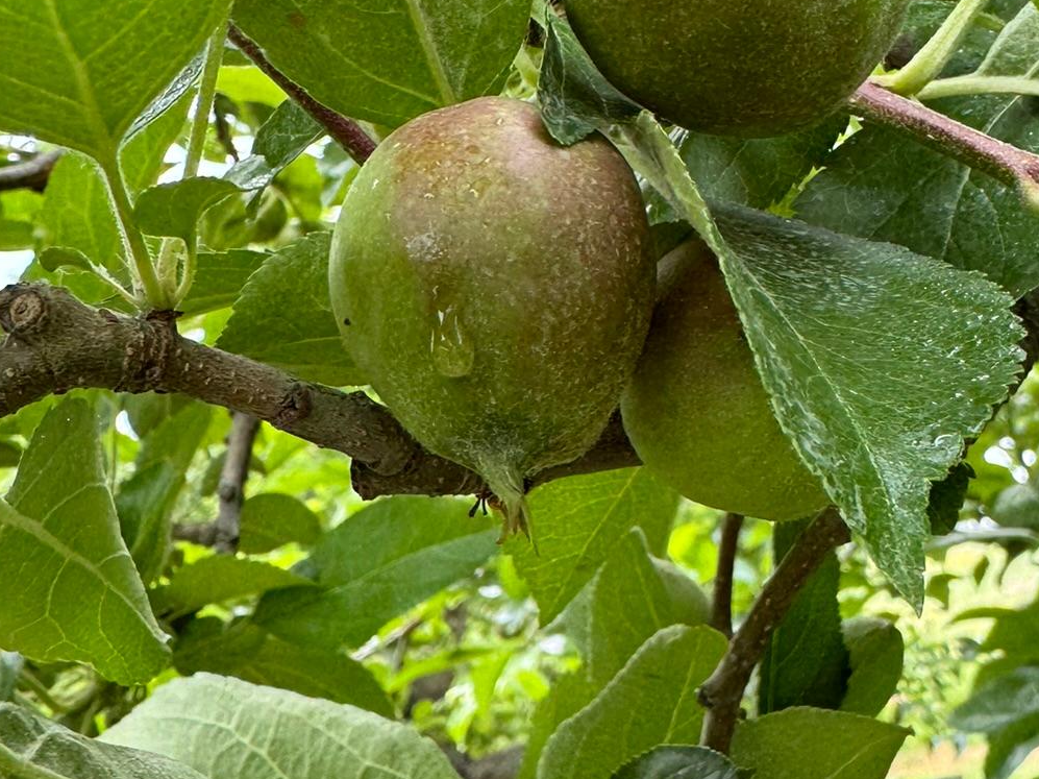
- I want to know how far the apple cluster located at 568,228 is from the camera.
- 0.241 metres
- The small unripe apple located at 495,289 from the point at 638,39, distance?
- 0.032 metres
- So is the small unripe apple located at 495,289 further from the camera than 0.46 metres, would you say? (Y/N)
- N
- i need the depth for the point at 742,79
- 0.248 metres
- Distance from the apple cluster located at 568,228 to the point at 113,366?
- 0.052 metres
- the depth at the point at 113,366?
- 0.254 metres
